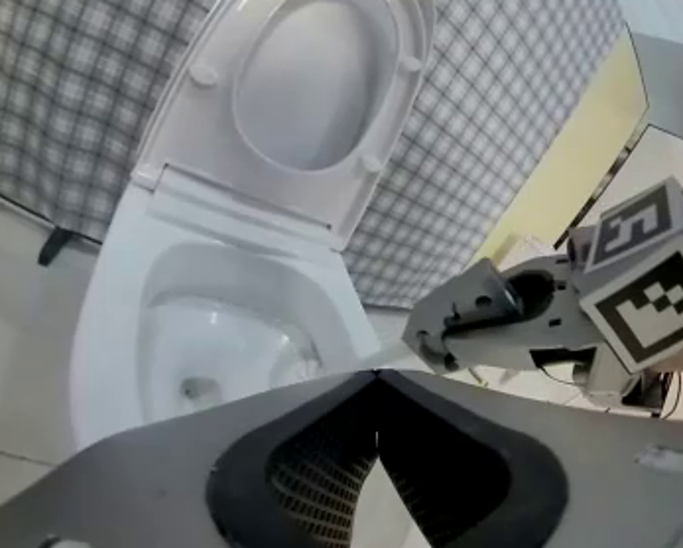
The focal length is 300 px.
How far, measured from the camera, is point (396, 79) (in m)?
0.421

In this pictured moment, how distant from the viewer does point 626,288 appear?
113mm

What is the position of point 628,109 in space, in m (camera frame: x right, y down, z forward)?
(1.549, -0.809, 1.016)

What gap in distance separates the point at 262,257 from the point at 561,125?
51.05 inches

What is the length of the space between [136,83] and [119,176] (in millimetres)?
233

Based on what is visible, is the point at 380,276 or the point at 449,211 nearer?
the point at 449,211

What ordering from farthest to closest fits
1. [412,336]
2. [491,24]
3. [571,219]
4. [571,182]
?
[571,219]
[571,182]
[491,24]
[412,336]

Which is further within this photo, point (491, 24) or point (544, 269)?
point (491, 24)

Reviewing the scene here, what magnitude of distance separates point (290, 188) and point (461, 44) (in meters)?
0.655

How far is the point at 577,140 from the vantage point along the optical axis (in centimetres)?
104.0

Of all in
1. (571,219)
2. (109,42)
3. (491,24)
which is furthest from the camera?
(571,219)

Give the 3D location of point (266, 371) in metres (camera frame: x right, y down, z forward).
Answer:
(-0.128, 0.170, 0.511)

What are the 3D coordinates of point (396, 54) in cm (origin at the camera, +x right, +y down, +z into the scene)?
(8.7, -35.3, 39.2)

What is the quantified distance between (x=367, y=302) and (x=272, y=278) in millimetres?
788

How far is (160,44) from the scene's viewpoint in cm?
45.9

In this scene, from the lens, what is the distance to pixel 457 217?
3.549 feet

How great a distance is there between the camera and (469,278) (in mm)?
221

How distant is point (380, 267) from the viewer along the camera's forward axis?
1.111m

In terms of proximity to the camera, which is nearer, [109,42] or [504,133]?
[109,42]

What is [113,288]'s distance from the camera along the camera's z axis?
0.253m

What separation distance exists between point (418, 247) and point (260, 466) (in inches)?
43.55

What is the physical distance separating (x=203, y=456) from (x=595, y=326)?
7.69 inches

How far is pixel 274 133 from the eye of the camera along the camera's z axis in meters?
0.453
